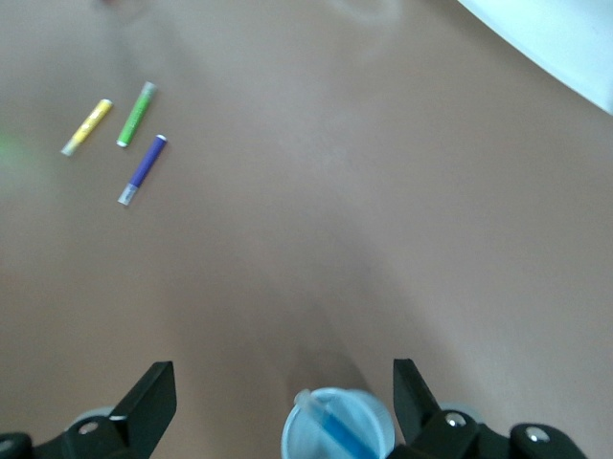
1. Find a marker and give the pixel. Not visible? Then just say none.
(x=340, y=431)
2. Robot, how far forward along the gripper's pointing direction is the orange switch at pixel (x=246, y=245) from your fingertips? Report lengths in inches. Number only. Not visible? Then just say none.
none
